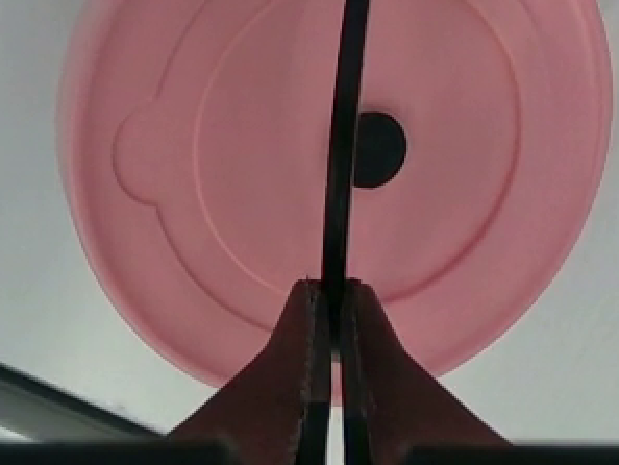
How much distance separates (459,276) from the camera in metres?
0.189

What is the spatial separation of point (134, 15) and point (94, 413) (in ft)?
0.589

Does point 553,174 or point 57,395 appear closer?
point 553,174

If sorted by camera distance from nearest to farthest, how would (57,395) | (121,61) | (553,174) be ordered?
(121,61)
(553,174)
(57,395)

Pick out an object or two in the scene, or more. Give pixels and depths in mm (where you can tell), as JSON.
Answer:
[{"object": "pink lid", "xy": [213, 136], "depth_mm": 175}, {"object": "thin dark strip", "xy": [351, 63]}]

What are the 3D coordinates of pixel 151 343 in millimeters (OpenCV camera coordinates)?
(-34, 23, 177)

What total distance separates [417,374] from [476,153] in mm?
96

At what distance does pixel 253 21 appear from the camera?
169 mm

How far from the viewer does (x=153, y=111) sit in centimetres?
16.9

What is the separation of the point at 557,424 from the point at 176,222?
159mm

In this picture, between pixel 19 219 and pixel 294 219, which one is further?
pixel 19 219

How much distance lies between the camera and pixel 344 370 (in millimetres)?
104

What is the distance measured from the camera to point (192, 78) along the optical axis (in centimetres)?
17.0

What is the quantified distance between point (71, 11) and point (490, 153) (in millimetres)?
133

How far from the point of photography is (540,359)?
0.856 ft

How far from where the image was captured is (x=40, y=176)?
0.861ft

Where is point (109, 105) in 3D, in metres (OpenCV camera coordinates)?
(-0.040, -0.026, 0.164)

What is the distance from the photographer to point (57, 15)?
242mm
